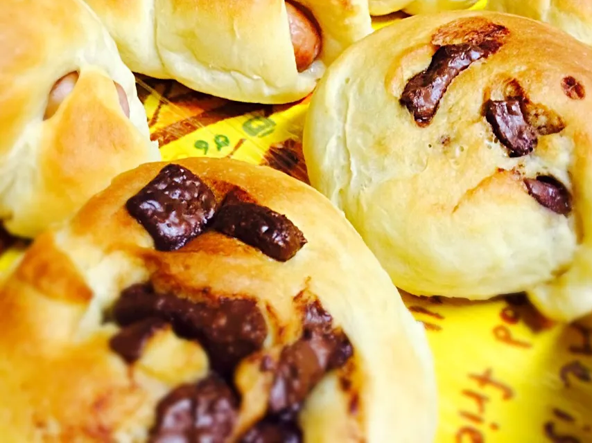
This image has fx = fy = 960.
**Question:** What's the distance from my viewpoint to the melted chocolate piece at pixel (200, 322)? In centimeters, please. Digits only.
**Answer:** 17.1

